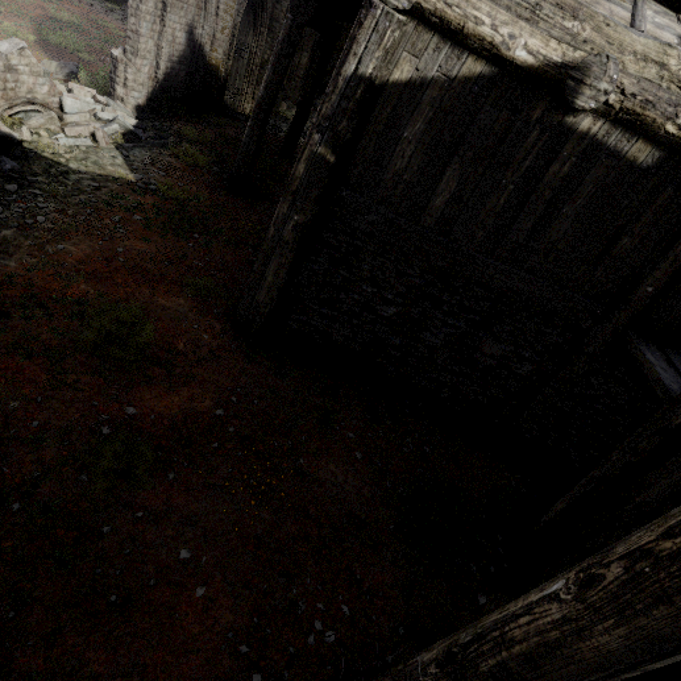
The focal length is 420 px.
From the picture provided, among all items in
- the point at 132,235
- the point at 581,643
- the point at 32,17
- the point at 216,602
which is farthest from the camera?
the point at 32,17

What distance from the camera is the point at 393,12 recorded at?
506 cm

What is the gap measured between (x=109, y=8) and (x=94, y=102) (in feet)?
65.9

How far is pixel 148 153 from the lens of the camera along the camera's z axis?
10.9 m

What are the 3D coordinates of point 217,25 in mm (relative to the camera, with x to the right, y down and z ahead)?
(-4066, -10266, 14495)

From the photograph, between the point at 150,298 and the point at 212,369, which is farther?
the point at 150,298

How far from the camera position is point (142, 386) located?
18.3 feet

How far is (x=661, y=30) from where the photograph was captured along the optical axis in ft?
17.7

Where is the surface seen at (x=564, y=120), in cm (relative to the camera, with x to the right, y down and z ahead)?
(278, -272, 551)

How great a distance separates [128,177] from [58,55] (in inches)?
447

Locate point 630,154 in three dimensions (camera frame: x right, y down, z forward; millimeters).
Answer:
(3663, -2330, 5596)

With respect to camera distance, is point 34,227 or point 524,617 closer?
point 524,617

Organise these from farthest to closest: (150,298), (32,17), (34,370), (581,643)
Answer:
(32,17) > (150,298) > (34,370) > (581,643)

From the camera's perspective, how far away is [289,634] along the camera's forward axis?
3.87 m

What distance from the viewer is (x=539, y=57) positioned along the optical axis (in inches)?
203

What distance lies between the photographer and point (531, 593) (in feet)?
6.72

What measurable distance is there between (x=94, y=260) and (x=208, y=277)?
6.14 ft

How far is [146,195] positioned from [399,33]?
6310mm

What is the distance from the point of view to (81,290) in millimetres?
6429

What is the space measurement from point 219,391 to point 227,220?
17.5 feet

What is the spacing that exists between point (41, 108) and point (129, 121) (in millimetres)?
1979

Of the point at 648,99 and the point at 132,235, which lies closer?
the point at 648,99

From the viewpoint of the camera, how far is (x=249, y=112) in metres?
19.3
